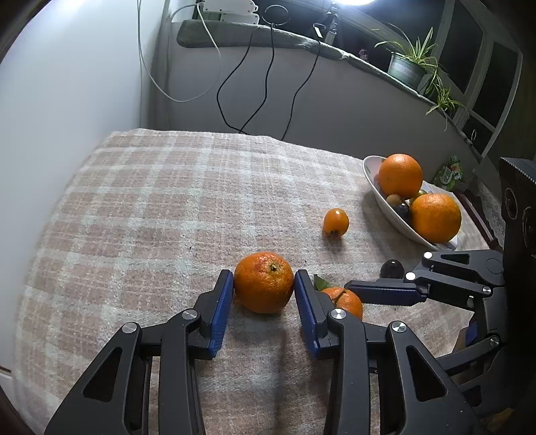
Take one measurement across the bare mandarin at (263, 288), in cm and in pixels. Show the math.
True span ~ 3.8 cm
Endpoints: (263, 251), (263, 314)
Apparent span = 314 - 251 = 63 px
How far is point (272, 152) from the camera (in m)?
0.260
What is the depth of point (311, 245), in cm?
17.3
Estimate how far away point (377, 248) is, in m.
0.190
